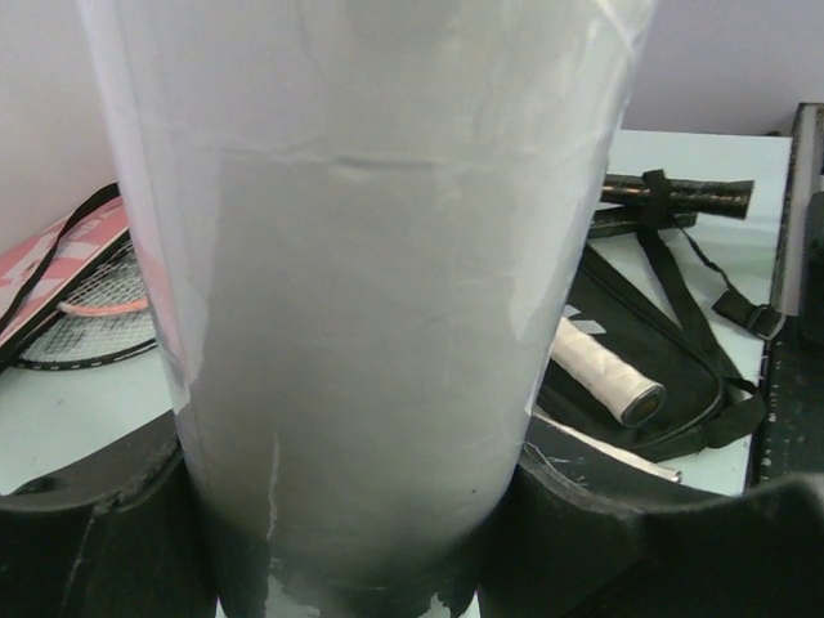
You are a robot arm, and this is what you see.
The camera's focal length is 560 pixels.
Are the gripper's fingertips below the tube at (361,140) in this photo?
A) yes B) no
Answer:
A
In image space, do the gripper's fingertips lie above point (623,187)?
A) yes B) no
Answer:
B
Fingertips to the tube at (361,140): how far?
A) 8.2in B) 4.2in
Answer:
B
